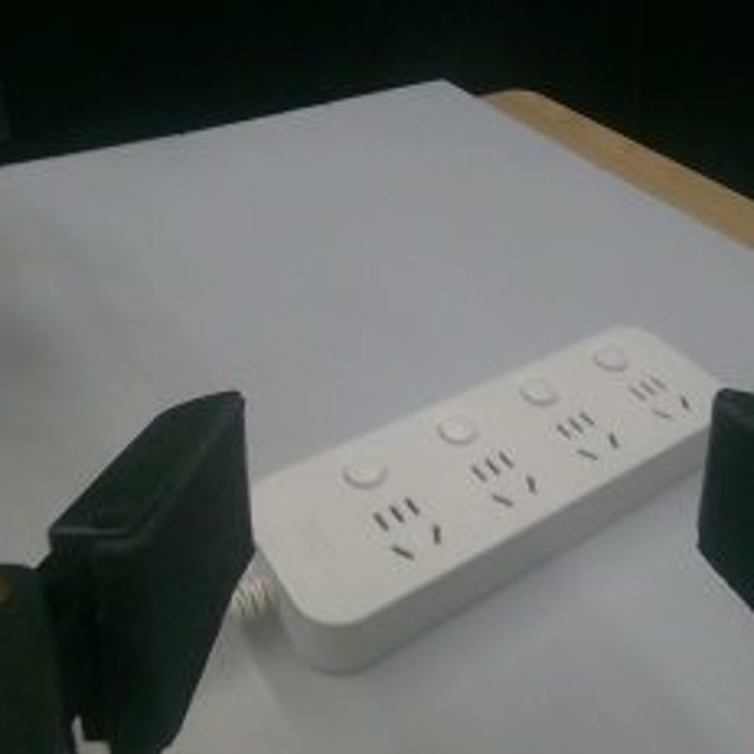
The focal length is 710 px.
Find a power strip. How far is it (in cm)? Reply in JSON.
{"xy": [429, 510], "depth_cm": 24.9}
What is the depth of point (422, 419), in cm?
28.3
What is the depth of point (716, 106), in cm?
169.8
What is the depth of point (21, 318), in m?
0.368
